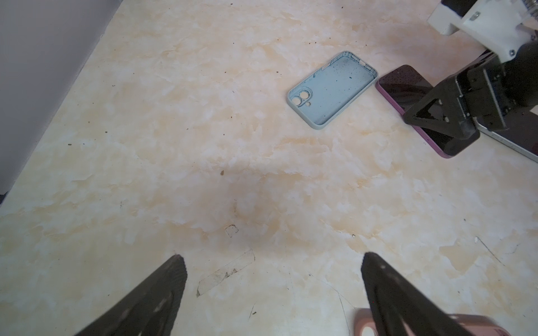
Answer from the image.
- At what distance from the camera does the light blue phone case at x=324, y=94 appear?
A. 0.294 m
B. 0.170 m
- A
